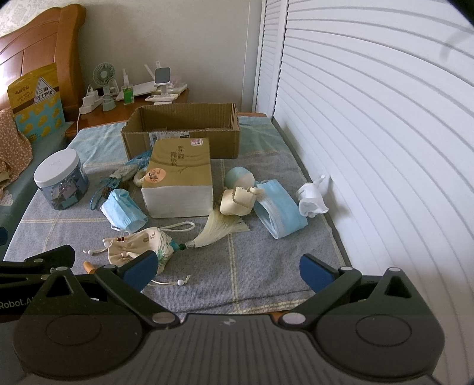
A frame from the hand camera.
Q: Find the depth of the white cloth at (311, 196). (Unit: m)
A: 0.292 metres
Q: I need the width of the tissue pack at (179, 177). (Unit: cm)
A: 9.6 centimetres
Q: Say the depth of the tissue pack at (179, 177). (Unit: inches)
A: 11.2 inches
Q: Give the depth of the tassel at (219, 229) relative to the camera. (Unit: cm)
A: 29.2 centimetres
